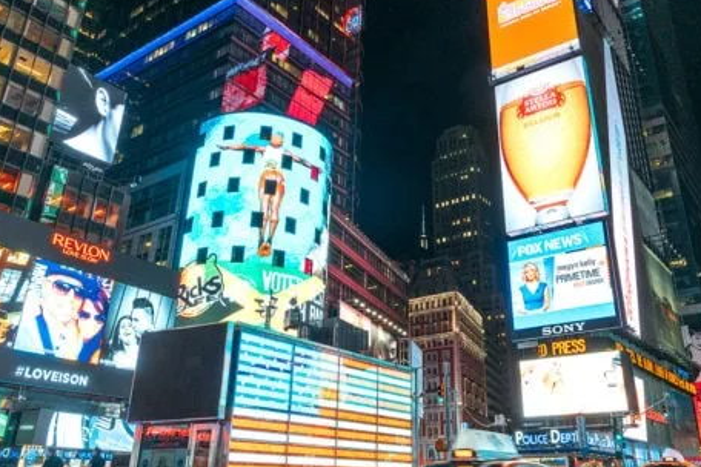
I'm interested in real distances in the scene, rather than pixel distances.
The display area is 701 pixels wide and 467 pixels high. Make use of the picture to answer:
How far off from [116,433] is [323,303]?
19582 millimetres

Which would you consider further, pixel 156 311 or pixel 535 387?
pixel 535 387

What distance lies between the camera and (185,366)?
2771cm

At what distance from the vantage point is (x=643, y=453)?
74299 mm

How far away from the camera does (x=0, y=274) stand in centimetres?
3745

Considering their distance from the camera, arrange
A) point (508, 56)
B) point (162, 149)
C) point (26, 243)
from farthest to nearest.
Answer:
point (162, 149)
point (508, 56)
point (26, 243)

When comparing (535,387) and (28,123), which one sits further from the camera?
(535,387)

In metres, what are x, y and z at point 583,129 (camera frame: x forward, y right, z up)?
(48.60, 19.08, 8.50)

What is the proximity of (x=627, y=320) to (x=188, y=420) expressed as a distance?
115 feet

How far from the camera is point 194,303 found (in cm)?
4958

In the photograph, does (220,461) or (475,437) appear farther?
(475,437)

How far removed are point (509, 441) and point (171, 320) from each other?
89.5ft

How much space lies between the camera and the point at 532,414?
6355cm

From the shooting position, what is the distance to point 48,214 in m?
48.6

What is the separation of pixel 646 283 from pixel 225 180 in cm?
4510

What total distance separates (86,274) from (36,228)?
4.34 m

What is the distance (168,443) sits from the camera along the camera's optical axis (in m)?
27.7

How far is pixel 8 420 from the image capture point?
1460 inches

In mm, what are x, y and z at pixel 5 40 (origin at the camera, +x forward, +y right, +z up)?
(51347, -27777, 15763)

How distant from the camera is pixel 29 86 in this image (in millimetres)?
51872

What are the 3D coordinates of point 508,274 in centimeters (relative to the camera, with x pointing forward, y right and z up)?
(5239, 1371, -343)

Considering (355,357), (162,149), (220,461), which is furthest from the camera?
(162,149)

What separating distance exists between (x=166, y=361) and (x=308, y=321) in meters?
23.0
